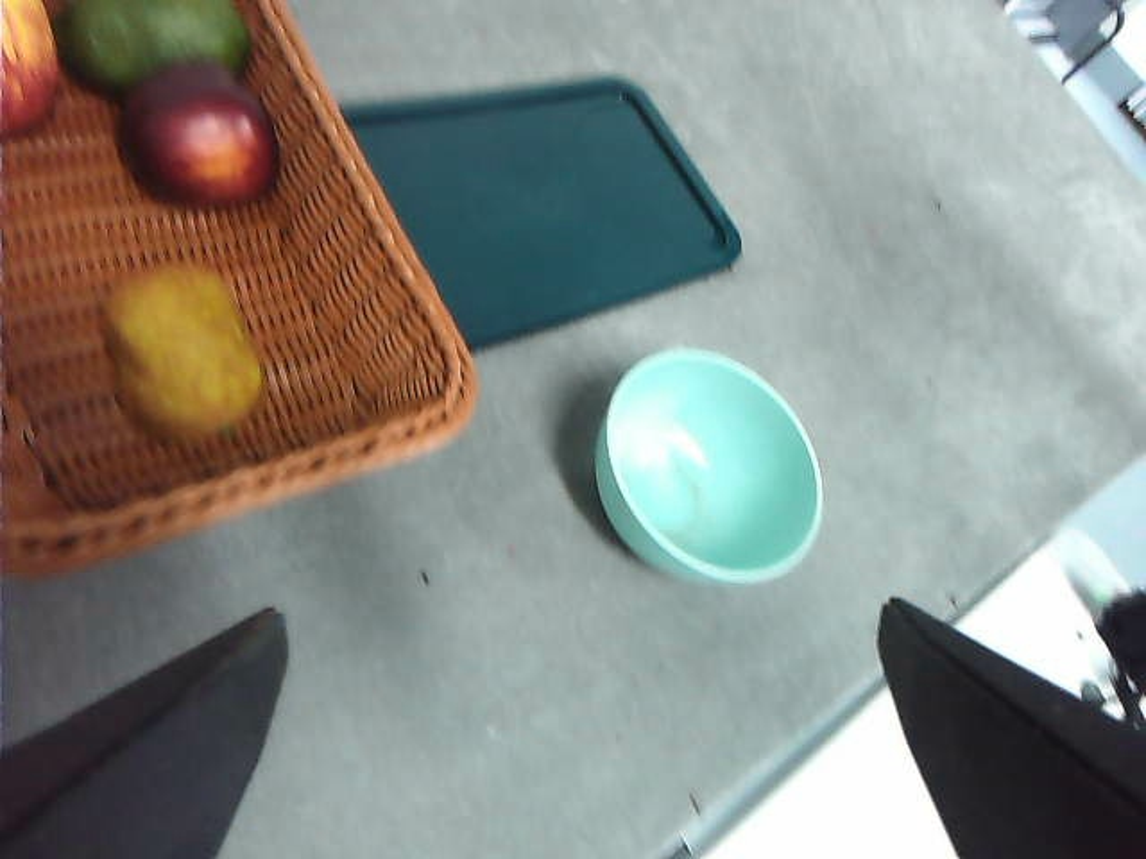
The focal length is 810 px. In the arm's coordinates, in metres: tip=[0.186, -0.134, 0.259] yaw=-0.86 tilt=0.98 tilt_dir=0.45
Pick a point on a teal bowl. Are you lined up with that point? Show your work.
Teal bowl: pixel (711, 466)
Spot straight below the gripper: (366, 827)
Gap right in the picture ≈ 0.165 m
Gap up in the picture ≈ 0.190 m
Picture right, in the arm's axes = (cos(yaw), sin(yaw)) = (cos(-0.86), sin(-0.86)) = (0.652, -0.758)
Picture up, in the arm's axes = (-sin(yaw), cos(yaw)) = (0.758, 0.652)
Move = gap right × picture right + gap up × picture up = 0.165 × (0.652, -0.758) + 0.190 × (0.758, 0.652) = (0.252, -0.001) m
Target = tip + move = (0.186, -0.134) + (0.252, -0.001) = (0.438, -0.135) m
Length of the move = √(0.252² + (-0.001)²) = 0.252 m
Lined up (within 0.02 m)? 0.252 ≥ 0.02, so no
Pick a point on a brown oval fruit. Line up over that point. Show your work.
Brown oval fruit: pixel (185, 349)
Spot straight below the gripper: (366, 827)
Gap right in the picture ≈ -0.099 m
Gap up in the picture ≈ 0.152 m
Picture right, in the arm's axes = (cos(yaw), sin(yaw)) = (cos(-0.86), sin(-0.86)) = (0.652, -0.758)
Picture up, in the arm's axes = (-sin(yaw), cos(yaw)) = (0.758, 0.652)
Move = gap right × picture right + gap up × picture up = -0.099 × (0.652, -0.758) + 0.152 × (0.758, 0.652) = (0.051, 0.174) m
Target = tip + move = (0.186, -0.134) + (0.051, 0.174) = (0.237, 0.040) m
Length of the move = √(0.051² + 0.174²) = 0.181 m
Lined up already (within 0.02 m)? 0.181 ≥ 0.02, so no
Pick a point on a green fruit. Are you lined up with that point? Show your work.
Green fruit: pixel (153, 36)
Spot straight below the gripper: (366, 827)
Gap right in the picture ≈ -0.148 m
Gap up in the picture ≈ 0.306 m
Picture right, in the arm's axes = (cos(yaw), sin(yaw)) = (cos(-0.86), sin(-0.86)) = (0.652, -0.758)
Picture up, in the arm's axes = (-sin(yaw), cos(yaw)) = (0.758, 0.652)
Move = gap right × picture right + gap up × picture up = -0.148 × (0.652, -0.758) + 0.306 × (0.758, 0.652) = (0.135, 0.312) m
Target = tip + move = (0.186, -0.134) + (0.135, 0.312) = (0.321, 0.178) m
Length of the move = √(0.135² + 0.312²) = 0.340 m
Lined up (within 0.02 m)? 0.340 ≥ 0.02, so no
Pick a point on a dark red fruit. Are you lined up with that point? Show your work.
Dark red fruit: pixel (199, 136)
Spot straight below the gripper: (366, 827)
Gap right in the picture ≈ -0.117 m
Gap up in the picture ≈ 0.255 m
Picture right, in the arm's axes = (cos(yaw), sin(yaw)) = (cos(-0.86), sin(-0.86)) = (0.652, -0.758)
Picture up, in the arm's axes = (-sin(yaw), cos(yaw)) = (0.758, 0.652)
Move = gap right × picture right + gap up × picture up = -0.117 × (0.652, -0.758) + 0.255 × (0.758, 0.652) = (0.117, 0.255) m
Target = tip + move = (0.186, -0.134) + (0.117, 0.255) = (0.303, 0.121) m
Length of the move = √(0.117² + 0.255²) = 0.281 m
Lined up (within 0.02 m)? 0.281 ≥ 0.02, so no
